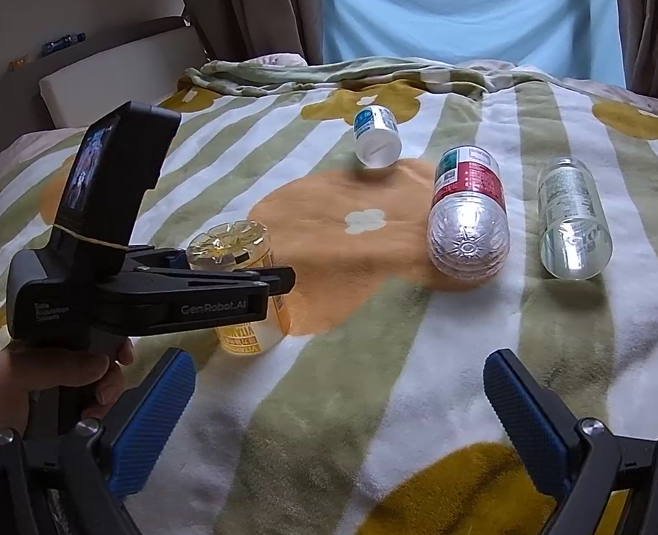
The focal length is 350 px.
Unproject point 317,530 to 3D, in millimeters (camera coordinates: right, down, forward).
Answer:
(-7, 140, 145)

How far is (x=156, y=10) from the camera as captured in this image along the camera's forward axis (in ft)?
3.225

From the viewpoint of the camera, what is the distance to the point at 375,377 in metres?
0.201

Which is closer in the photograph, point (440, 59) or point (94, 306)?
point (94, 306)

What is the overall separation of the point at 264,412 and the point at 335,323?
85 millimetres

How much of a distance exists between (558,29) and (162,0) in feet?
4.891

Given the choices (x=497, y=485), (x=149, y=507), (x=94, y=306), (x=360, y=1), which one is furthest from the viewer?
(x=360, y=1)

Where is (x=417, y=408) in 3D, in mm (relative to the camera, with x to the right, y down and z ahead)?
(49, 79, 179)

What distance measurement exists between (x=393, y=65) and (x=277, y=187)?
0.480 metres

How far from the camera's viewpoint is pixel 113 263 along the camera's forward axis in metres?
0.126

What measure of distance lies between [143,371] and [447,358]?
0.734ft

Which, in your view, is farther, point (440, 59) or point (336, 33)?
point (336, 33)

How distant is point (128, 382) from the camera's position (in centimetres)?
22.8

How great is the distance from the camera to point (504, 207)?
24.2cm

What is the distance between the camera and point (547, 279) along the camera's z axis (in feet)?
0.771

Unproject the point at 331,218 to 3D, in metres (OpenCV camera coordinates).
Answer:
(0.002, -0.051, 0.362)

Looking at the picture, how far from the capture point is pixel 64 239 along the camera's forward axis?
0.119m

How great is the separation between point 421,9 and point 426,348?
3.870 ft

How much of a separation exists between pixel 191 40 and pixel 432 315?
1368mm

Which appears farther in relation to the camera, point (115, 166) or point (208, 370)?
point (208, 370)

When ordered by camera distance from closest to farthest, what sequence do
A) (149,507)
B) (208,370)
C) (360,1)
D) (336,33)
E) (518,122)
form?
(149,507) < (208,370) < (518,122) < (360,1) < (336,33)

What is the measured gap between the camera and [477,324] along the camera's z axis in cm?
21.7

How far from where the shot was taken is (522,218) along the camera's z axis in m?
0.301
